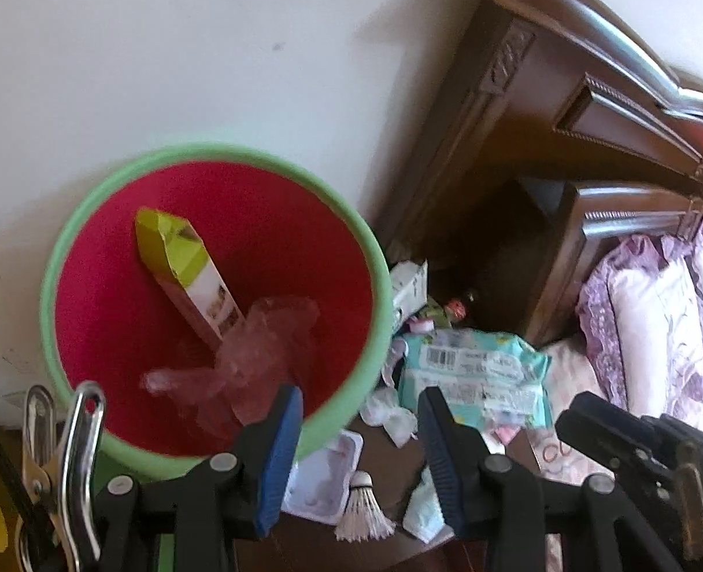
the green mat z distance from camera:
Not in view.
pixel [158, 363] or pixel [431, 334] nearer camera:
Pixel [158, 363].
estimated depth of the yellow-green carton:
10.2 inches.
pixel [471, 113] depth:
10.6 inches.
